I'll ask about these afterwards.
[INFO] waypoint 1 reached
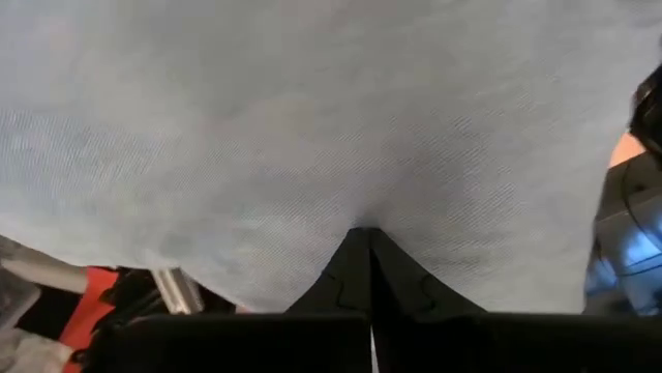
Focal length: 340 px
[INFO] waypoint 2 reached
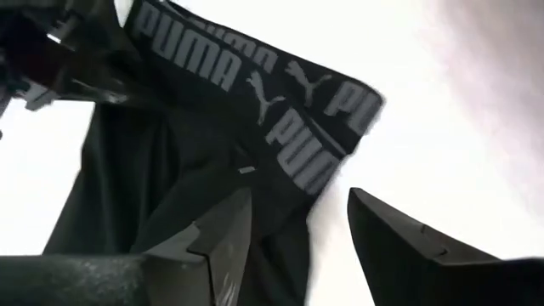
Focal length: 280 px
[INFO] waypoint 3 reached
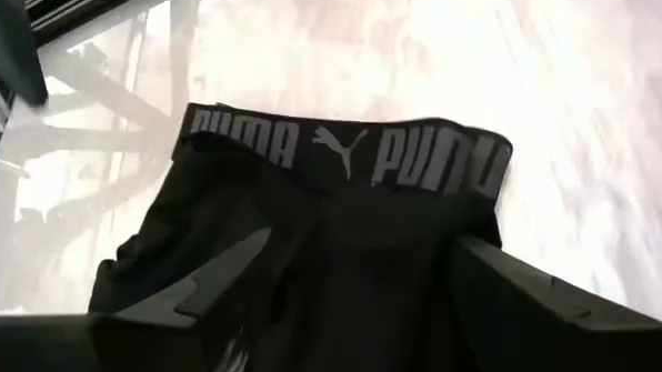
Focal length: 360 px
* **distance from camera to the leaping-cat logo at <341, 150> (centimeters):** 19
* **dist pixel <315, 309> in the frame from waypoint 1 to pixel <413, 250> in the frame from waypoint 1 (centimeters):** 6
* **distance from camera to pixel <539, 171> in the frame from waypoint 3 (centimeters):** 17
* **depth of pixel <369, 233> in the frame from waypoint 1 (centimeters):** 10
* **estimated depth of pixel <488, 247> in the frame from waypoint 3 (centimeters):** 9
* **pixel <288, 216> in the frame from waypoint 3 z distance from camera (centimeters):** 18
